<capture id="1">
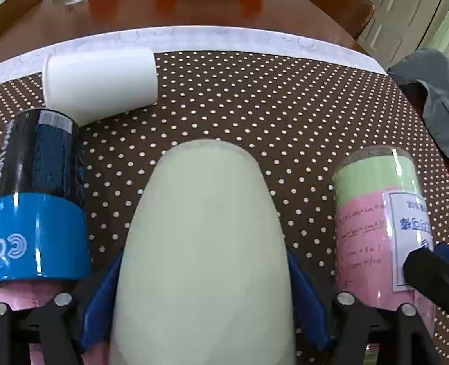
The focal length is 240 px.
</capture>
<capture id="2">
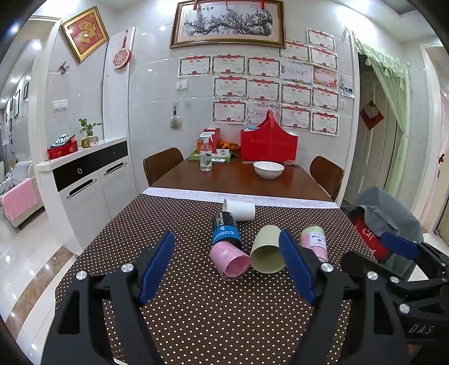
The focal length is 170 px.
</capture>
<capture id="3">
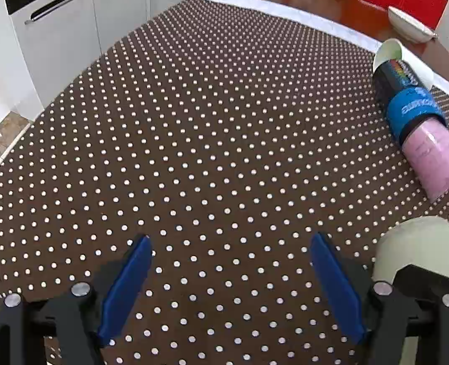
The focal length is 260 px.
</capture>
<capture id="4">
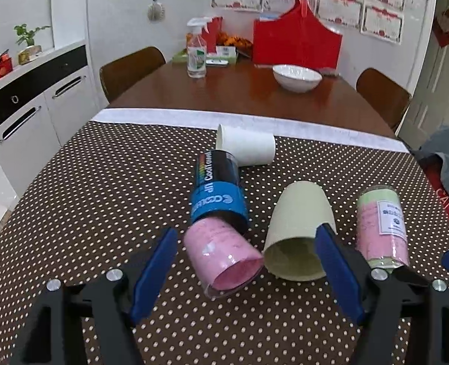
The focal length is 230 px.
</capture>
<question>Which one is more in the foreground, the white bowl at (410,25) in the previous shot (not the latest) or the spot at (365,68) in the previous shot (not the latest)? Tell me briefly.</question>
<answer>The spot at (365,68) in the previous shot (not the latest) is closer.</answer>
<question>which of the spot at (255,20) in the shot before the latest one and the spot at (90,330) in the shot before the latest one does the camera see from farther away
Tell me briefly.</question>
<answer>The spot at (255,20) in the shot before the latest one lies farther out.</answer>
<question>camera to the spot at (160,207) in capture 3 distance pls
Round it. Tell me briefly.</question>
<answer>Estimated at 18 cm.</answer>
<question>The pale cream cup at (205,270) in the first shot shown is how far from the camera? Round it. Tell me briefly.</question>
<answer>Roughly 7 cm.</answer>
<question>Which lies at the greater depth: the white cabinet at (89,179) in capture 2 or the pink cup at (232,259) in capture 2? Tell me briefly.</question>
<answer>Probably the white cabinet.</answer>
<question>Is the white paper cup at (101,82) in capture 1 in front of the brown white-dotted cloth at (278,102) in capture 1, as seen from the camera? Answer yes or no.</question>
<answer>yes</answer>
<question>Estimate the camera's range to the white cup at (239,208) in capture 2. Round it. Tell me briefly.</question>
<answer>The white cup at (239,208) in capture 2 sits about 49 cm away.</answer>
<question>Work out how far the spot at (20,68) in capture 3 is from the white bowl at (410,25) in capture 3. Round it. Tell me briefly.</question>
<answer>Straight line: 137 cm.</answer>
